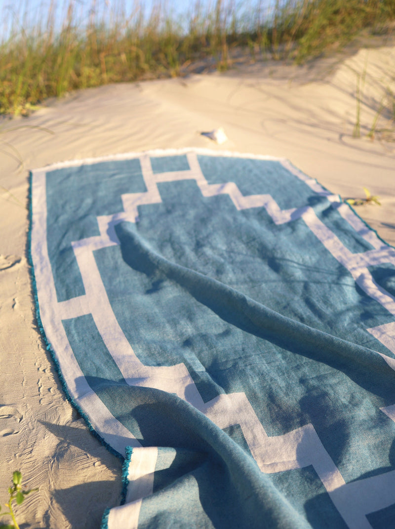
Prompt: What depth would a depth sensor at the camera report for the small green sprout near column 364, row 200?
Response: I'd say 2.03 m.

